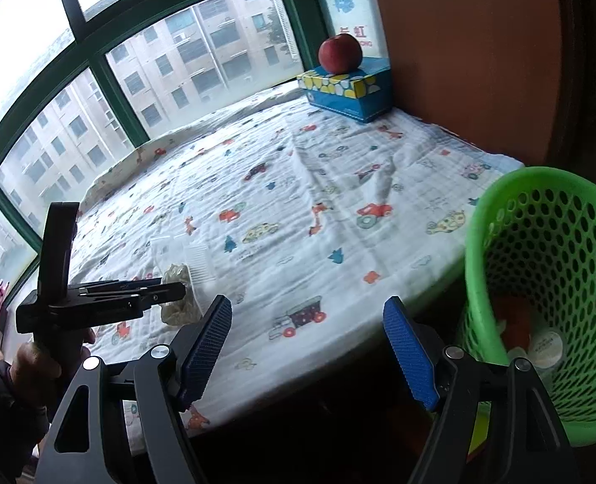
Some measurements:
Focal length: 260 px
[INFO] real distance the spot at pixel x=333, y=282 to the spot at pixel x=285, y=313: 54 millimeters
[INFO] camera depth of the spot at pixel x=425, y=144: 326 millimeters
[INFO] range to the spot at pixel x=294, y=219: 320 millimeters
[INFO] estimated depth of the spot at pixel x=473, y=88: 241 millimeters
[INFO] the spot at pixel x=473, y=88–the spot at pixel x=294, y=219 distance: 307 millimeters
